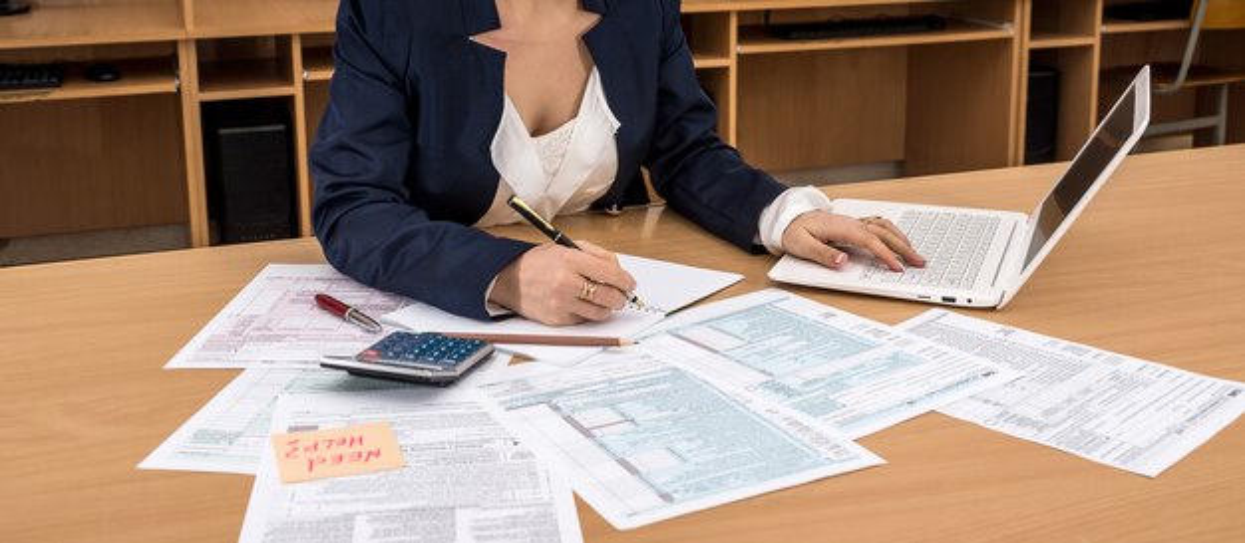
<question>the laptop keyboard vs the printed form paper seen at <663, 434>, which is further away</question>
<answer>the laptop keyboard</answer>
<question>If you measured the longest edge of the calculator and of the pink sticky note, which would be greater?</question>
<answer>the calculator</answer>
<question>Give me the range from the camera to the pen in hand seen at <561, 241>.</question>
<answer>1.88 m</answer>
